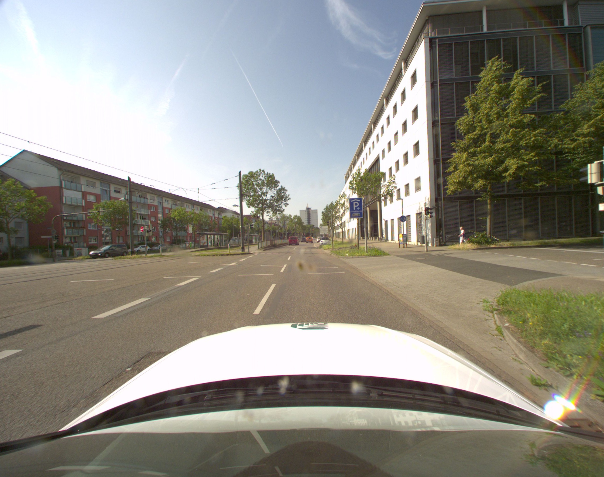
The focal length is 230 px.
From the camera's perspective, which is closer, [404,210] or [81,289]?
[81,289]

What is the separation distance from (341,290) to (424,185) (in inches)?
736

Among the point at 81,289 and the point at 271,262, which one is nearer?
the point at 81,289

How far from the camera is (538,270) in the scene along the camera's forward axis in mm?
7866

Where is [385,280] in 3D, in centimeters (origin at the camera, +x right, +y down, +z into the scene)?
(275, 148, 785)

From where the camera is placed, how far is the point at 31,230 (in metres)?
37.8

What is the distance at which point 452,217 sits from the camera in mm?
20053

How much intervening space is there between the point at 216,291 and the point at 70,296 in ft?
13.2

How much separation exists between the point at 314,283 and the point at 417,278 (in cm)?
358

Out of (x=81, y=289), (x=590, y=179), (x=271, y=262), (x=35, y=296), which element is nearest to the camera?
(x=35, y=296)

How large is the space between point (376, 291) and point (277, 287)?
9.79ft

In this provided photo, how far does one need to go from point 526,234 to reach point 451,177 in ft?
35.6

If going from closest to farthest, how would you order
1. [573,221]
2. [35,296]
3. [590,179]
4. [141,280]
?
[35,296]
[141,280]
[590,179]
[573,221]

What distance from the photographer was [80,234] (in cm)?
4073

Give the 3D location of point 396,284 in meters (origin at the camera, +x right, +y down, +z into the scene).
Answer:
(2.84, 1.48, 7.10)

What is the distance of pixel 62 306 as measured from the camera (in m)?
5.39

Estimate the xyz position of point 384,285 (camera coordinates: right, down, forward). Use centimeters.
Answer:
(246, 149, 711)

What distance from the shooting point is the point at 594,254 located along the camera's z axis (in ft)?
35.7

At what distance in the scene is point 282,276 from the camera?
9213 mm

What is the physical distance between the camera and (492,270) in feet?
26.8

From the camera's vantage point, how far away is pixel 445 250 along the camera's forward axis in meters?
15.8

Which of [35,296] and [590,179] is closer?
[35,296]

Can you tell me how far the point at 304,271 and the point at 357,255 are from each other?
288 inches
